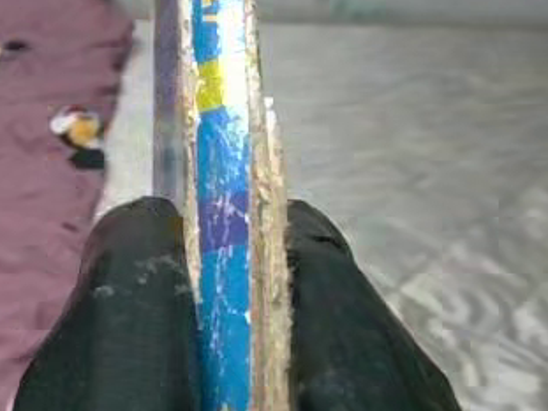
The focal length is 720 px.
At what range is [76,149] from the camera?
0.889 metres

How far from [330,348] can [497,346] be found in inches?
26.65

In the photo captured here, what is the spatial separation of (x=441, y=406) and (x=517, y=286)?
29.78 inches

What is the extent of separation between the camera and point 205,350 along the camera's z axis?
0.226ft

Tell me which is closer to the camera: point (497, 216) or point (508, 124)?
point (497, 216)

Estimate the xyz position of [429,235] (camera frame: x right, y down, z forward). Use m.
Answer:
(0.170, 0.033, 0.842)

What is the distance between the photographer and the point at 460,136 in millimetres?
1055

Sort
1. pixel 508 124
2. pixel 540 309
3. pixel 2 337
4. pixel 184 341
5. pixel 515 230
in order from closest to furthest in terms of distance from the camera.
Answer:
pixel 184 341 → pixel 2 337 → pixel 540 309 → pixel 515 230 → pixel 508 124

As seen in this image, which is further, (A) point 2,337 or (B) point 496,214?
(B) point 496,214

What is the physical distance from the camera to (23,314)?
0.631 metres

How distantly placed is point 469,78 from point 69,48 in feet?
2.165

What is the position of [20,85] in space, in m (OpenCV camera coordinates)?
(-0.371, -0.175, 1.004)

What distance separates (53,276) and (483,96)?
2.555 ft

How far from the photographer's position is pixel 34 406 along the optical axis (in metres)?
0.060

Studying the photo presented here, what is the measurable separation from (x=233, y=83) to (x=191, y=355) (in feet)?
0.122

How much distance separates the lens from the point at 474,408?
2.082ft

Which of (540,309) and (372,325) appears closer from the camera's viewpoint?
(372,325)

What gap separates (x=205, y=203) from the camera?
0.077 meters

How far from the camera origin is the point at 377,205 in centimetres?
88.4

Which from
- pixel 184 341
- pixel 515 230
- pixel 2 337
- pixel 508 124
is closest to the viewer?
pixel 184 341

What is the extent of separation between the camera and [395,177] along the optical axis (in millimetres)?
943

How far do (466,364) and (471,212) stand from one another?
0.839 ft

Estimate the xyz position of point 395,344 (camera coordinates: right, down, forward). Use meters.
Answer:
(0.011, 0.012, 0.067)
